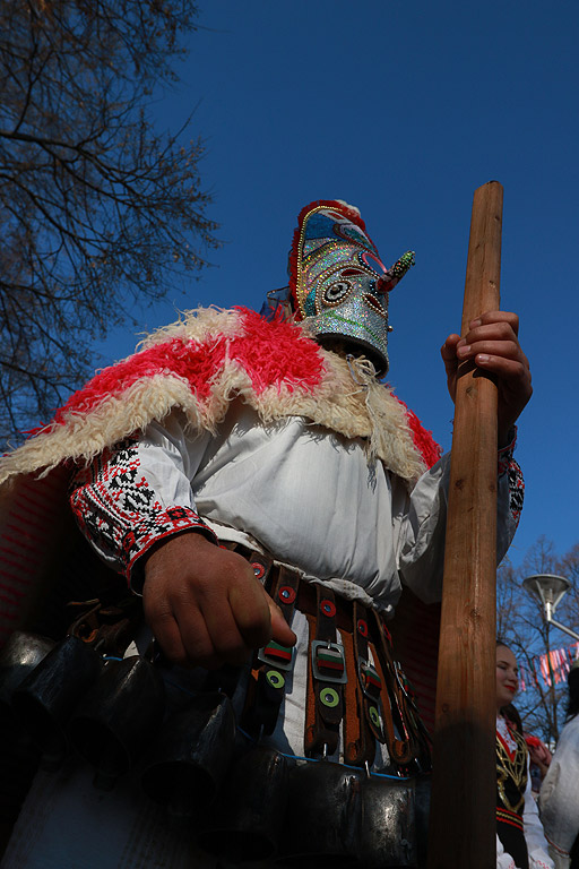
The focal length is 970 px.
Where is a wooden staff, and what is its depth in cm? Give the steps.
Pixel: (468, 588)
Endpoints: (457, 866), (491, 181)
Span in the image = √((491 − 457)² + (866 − 181)²) = 686 px
Actual span ≈ 91.8 cm
Distance = focal length × actual span / span in the image = 970 × 91.8 / 686 = 129.8 cm
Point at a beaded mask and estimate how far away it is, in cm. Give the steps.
Pixel: (342, 280)
Endpoints: (314, 203), (380, 375)
Span in the image = √((380 − 314)² + (375 − 203)²) = 184 px
Actual span ≈ 39.9 cm
Distance = focal length × actual span / span in the image = 970 × 39.9 / 184 = 210.3 cm
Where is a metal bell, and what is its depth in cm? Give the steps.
Pixel: (119, 717)
Endpoints: (94, 783), (143, 657)
Span in the image = √((143 − 94)² + (783 − 657)²) = 135 px
Actual span ≈ 18.4 cm
Distance = focal length × actual span / span in the image = 970 × 18.4 / 135 = 132.2 cm
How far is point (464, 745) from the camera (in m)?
1.215
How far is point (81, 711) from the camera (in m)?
1.321
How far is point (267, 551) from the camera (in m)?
1.605
